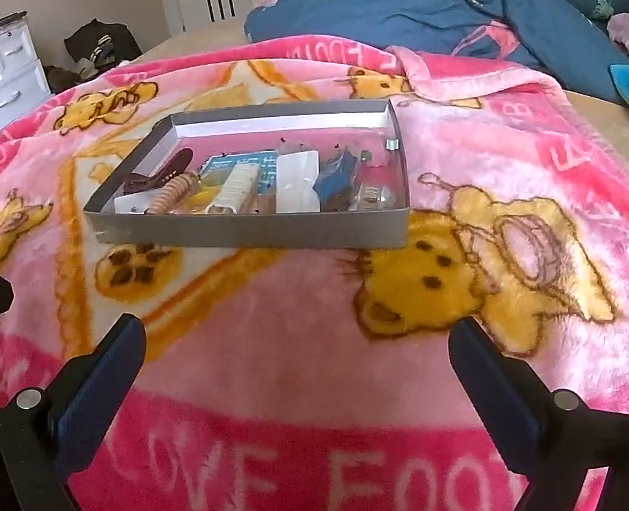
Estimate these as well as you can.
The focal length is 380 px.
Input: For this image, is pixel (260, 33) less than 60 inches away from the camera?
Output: yes
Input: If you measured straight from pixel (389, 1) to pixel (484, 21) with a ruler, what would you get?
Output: 7.5 inches
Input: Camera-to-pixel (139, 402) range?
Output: 8.3 inches
